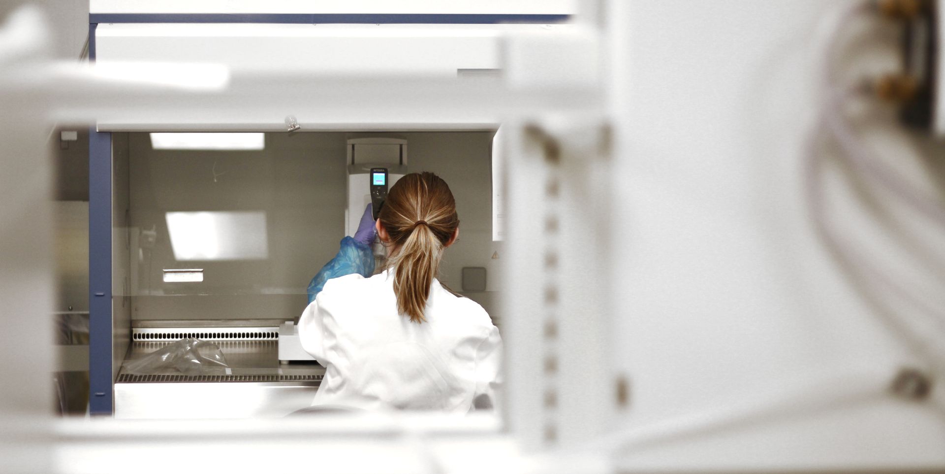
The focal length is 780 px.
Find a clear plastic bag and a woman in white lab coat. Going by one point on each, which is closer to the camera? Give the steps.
Clear plastic bag: pixel (181, 359), depth ~ 212.9 cm
Woman in white lab coat: pixel (404, 318), depth ~ 170.1 cm
Compare the depths: 170.1 < 212.9
Closer to the camera: woman in white lab coat
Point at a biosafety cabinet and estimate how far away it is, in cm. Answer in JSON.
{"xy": [270, 187], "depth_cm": 228.1}
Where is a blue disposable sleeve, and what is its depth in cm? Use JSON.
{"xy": [344, 265], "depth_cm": 214.9}
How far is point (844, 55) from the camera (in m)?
0.694
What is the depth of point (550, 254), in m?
0.717
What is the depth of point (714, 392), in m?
0.703
